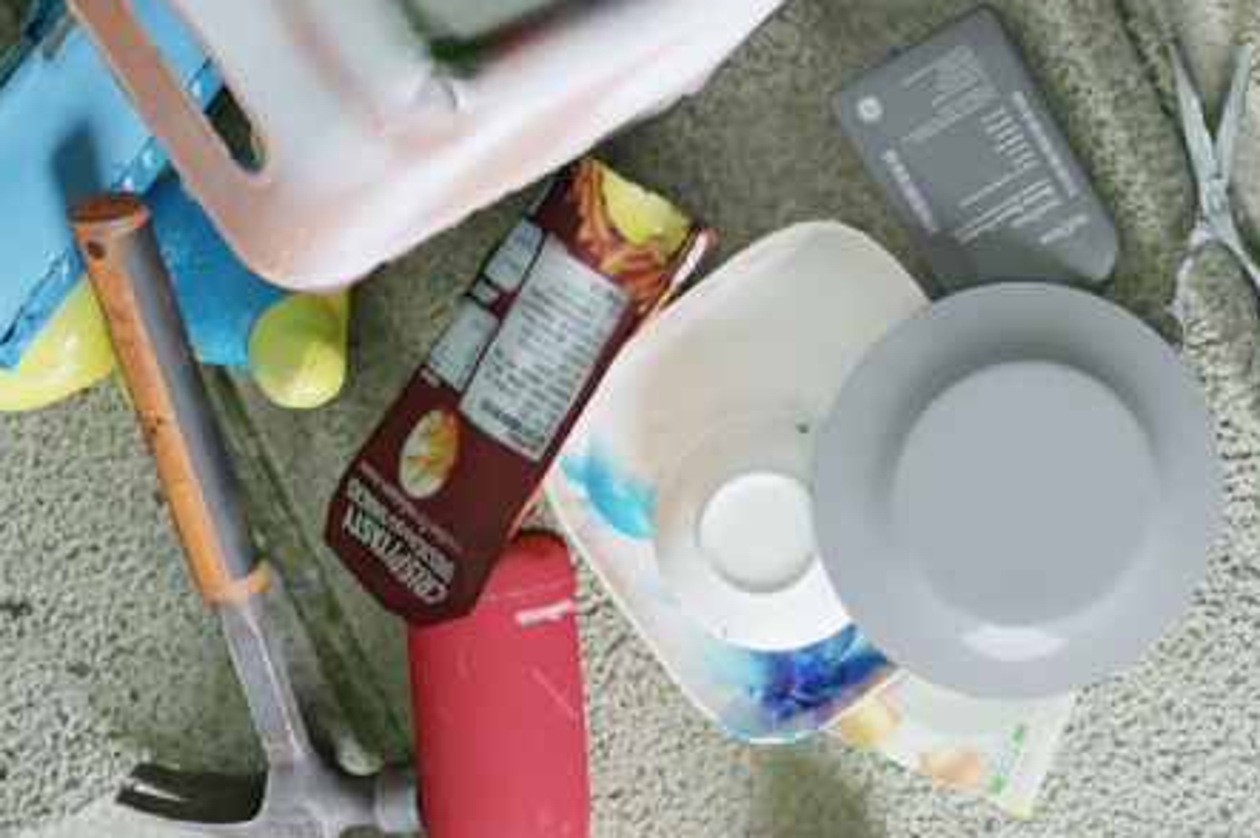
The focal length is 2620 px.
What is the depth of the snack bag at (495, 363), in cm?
111.2
